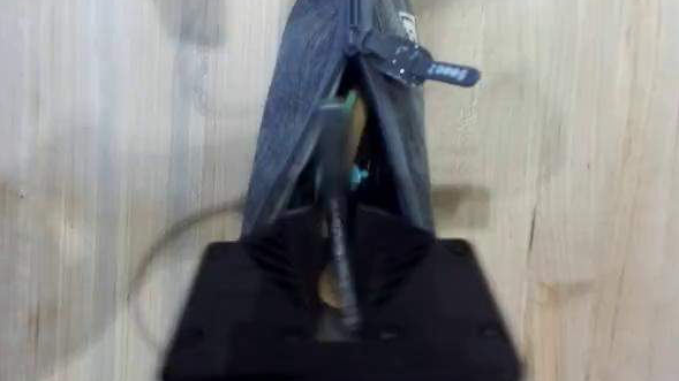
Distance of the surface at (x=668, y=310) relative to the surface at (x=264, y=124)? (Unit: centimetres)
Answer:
Around 30cm
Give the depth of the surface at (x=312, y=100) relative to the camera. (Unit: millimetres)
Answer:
Around 206mm
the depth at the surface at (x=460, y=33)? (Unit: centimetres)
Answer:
Around 28cm
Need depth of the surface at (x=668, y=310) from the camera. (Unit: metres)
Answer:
Around 0.29m
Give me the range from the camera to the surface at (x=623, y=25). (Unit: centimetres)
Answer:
Around 28cm
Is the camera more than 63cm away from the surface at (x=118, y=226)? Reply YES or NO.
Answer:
NO
